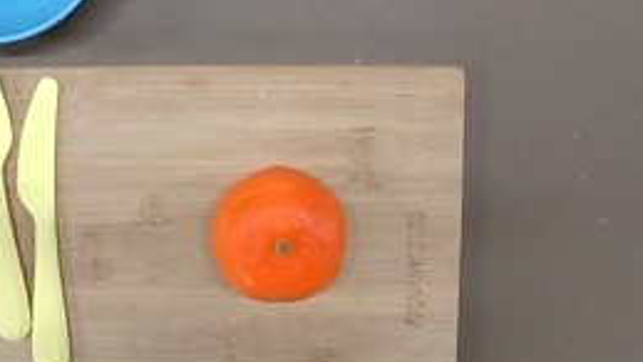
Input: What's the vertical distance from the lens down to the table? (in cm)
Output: 55.5
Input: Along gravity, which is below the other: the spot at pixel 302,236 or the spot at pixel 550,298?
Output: spot at pixel 550,298
